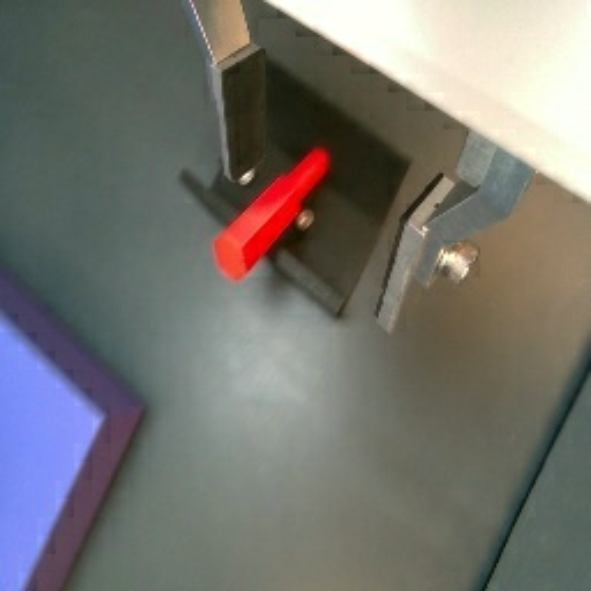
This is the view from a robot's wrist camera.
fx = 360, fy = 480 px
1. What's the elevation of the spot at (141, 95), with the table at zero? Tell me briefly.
It's 0mm up.
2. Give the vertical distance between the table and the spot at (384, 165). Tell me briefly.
It's 32mm up.
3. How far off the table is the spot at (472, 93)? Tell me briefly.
Its height is 193mm.
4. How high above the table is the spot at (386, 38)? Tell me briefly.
It's 190mm up.
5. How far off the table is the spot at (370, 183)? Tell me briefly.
It's 21mm up.
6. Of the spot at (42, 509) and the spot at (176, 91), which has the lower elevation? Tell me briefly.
The spot at (176, 91) is lower.
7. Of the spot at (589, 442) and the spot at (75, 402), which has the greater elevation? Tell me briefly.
The spot at (75, 402) is higher.
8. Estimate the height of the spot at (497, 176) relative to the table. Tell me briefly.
It's 167mm up.
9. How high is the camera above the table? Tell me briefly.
The camera is at 259mm.
